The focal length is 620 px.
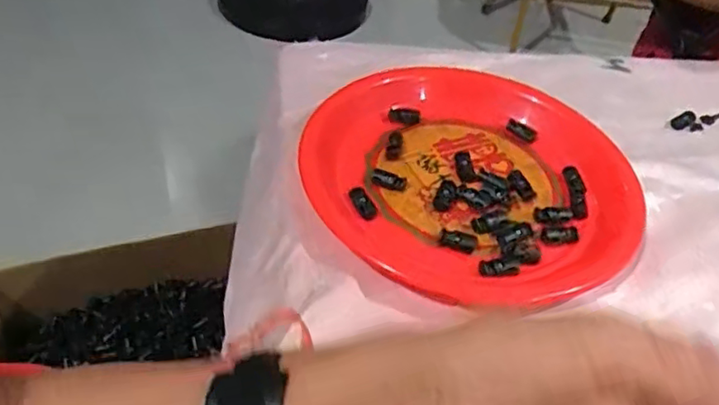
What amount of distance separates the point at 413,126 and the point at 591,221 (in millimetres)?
167

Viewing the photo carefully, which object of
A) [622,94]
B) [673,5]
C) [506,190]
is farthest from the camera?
[673,5]

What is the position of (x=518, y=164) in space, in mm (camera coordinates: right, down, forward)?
(131, -31, 507)

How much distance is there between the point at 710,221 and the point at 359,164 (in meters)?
0.283

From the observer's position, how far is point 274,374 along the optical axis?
27.9cm

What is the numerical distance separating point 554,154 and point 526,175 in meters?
0.048

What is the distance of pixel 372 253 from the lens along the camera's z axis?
0.421 meters

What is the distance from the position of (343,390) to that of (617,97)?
1.546ft

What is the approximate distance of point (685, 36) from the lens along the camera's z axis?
0.812m

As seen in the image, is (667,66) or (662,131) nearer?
(662,131)

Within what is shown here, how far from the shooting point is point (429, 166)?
0.498m

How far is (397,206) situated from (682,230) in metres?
0.221

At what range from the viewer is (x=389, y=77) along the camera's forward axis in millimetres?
546

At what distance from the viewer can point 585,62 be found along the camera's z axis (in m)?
0.651

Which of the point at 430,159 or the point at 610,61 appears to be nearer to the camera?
the point at 430,159

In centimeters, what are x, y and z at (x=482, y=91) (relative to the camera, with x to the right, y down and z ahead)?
(10.9, -9.8, 54.6)

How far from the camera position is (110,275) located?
0.867 m

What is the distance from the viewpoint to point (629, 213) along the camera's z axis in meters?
0.455

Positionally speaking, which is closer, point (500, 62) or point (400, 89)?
point (400, 89)

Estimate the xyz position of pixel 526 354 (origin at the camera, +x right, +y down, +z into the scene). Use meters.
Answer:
(0.067, 0.061, 0.247)

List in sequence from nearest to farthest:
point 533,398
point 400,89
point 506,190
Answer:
point 533,398
point 506,190
point 400,89

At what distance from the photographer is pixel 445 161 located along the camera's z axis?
502 millimetres

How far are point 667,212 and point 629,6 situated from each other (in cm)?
140.8
